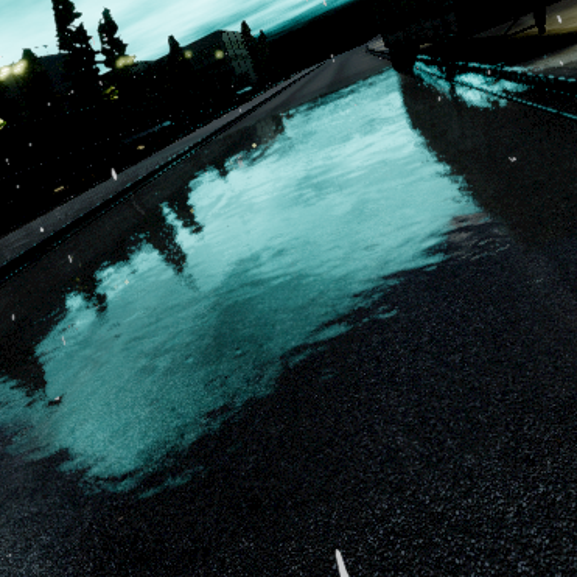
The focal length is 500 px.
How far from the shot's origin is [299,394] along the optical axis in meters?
3.18

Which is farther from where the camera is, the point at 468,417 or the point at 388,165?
the point at 388,165

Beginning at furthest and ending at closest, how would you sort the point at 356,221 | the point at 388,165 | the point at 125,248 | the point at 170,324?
the point at 125,248, the point at 388,165, the point at 356,221, the point at 170,324

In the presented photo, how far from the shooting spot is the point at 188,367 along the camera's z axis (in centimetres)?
396

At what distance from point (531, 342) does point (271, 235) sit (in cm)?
395

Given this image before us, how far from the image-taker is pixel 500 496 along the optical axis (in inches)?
85.3

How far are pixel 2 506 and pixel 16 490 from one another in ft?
0.41

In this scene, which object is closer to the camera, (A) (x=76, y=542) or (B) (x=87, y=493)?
(A) (x=76, y=542)

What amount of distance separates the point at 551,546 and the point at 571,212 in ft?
9.78

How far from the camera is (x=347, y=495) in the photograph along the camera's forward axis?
7.84 ft

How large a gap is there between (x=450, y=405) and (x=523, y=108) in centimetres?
661

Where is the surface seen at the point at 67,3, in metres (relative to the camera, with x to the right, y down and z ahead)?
(-23.97, -30.96, 48.86)

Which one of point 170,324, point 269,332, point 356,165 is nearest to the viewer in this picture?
point 269,332

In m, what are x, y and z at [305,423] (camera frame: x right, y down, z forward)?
(0.07, 0.75, 2.92)

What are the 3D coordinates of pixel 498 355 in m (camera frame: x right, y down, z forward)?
(1.11, 0.34, 2.93)

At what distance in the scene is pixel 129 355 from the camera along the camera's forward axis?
180 inches

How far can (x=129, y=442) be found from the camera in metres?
3.30

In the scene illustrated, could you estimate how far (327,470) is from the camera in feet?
8.39

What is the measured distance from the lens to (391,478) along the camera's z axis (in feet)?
7.88

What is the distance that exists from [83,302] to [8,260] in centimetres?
613

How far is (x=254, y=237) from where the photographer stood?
6.66 metres

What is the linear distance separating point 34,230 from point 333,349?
50.1 ft
